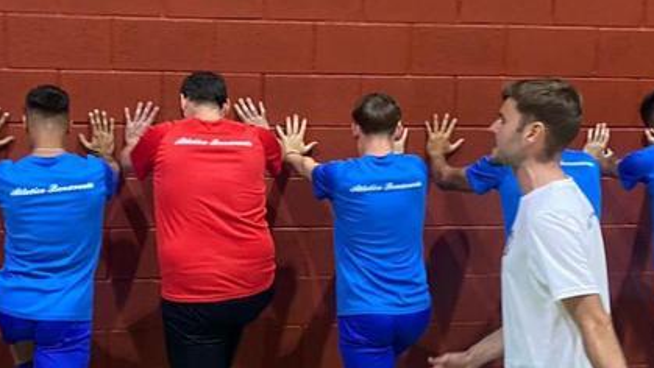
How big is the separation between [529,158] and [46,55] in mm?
2510

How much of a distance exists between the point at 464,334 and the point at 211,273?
1.71 meters

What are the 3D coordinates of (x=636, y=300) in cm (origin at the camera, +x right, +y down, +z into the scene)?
(168, 64, 517)

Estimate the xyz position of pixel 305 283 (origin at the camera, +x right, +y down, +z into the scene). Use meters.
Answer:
(-0.12, 0.51, 4.77)

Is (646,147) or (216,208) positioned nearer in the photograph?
(216,208)

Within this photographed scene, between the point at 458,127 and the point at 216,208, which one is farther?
the point at 458,127

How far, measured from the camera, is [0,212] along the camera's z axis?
440cm

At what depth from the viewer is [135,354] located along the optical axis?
4.63 m

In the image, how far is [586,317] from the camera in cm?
278

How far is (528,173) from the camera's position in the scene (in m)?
2.96

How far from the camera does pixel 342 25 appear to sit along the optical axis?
4.71 m

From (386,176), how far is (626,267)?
5.90ft

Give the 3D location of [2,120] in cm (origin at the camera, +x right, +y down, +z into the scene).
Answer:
(-156, -31, 433)

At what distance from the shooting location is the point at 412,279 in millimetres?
4163

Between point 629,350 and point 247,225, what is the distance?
2.45 m

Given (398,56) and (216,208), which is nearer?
(216,208)

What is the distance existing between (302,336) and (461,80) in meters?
1.57

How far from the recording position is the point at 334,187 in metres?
4.12

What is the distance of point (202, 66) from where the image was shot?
455 cm

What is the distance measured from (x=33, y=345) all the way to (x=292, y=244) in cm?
139

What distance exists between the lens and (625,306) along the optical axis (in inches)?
203
